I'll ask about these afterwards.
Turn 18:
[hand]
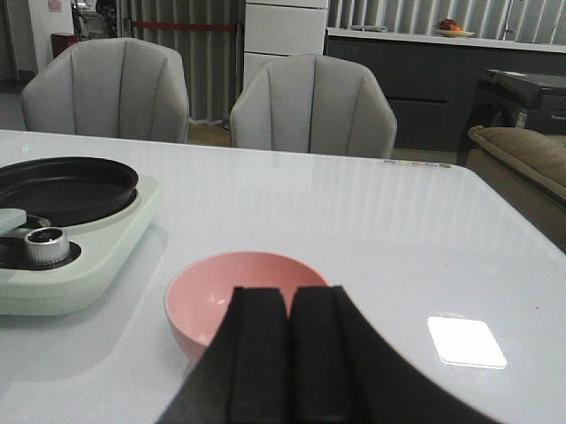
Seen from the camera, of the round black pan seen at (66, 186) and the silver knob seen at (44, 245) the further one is the round black pan.
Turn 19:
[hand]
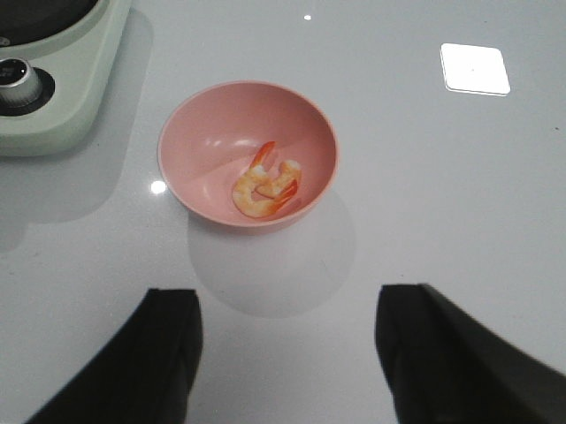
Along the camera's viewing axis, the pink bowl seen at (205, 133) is 359 mm out.
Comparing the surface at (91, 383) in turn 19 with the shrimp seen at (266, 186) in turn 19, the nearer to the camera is the surface at (91, 383) in turn 19.
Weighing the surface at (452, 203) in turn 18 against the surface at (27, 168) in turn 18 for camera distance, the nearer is the surface at (27, 168) in turn 18.
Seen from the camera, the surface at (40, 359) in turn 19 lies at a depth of 297 mm.
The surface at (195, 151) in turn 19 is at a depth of 355 mm.
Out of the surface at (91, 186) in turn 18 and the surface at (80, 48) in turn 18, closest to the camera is the surface at (91, 186) in turn 18.
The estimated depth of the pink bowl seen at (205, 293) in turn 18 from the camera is 385 mm.
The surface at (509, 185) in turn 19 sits 390 mm from the camera.
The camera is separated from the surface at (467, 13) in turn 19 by 510 mm.
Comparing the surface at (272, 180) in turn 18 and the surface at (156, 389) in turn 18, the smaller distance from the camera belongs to the surface at (156, 389) in turn 18.
